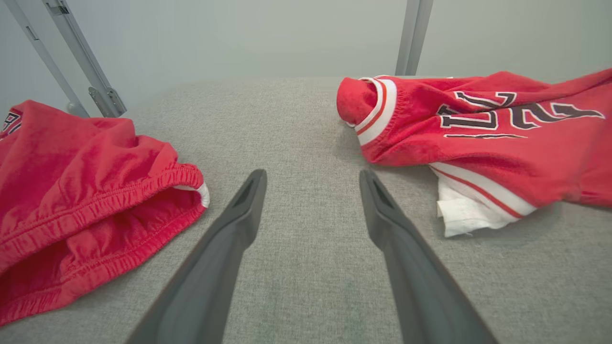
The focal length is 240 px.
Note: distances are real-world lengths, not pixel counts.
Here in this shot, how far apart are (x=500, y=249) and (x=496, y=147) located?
2.80 inches

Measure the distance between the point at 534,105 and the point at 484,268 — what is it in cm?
18.0

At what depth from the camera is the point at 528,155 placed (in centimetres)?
15.2

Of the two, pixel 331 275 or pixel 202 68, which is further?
pixel 202 68

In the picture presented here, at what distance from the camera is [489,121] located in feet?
0.683

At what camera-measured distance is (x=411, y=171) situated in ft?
0.700

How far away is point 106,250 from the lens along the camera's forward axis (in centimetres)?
15.7

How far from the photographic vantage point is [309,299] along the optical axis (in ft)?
0.490

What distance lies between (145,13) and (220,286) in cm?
85.6

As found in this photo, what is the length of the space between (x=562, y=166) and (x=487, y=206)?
5.1cm

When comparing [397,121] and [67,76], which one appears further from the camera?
[67,76]

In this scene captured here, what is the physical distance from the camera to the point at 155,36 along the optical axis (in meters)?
0.680

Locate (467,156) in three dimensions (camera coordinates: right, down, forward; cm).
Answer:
(11.7, -0.6, 16.9)

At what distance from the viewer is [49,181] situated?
0.173 metres

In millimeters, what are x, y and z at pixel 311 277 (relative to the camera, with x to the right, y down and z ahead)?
(3, 76, 158)

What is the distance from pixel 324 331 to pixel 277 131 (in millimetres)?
198

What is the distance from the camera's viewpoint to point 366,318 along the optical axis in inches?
5.54

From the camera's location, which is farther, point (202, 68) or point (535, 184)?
point (202, 68)

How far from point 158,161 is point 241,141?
0.091 metres

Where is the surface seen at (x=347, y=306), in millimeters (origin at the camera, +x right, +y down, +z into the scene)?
(26, 88, 146)

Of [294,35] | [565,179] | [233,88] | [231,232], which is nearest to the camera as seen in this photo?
[231,232]

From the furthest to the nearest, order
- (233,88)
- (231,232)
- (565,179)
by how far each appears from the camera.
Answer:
(233,88), (565,179), (231,232)

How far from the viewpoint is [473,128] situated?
0.201 meters
